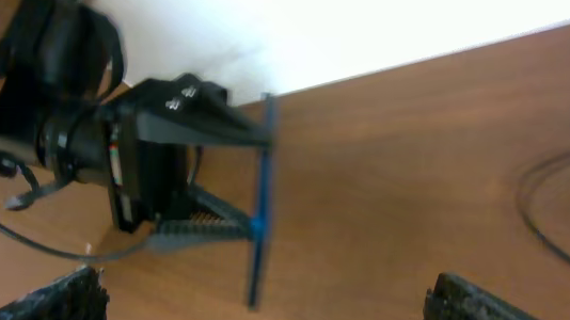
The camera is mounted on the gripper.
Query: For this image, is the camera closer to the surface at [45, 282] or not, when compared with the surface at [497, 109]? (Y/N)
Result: N
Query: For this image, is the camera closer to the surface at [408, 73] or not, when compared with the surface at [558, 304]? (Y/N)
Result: N
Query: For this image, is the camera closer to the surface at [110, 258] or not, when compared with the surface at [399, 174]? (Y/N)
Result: N
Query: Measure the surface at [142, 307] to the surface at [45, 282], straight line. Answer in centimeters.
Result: 33.1
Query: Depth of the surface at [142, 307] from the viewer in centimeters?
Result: 60.9
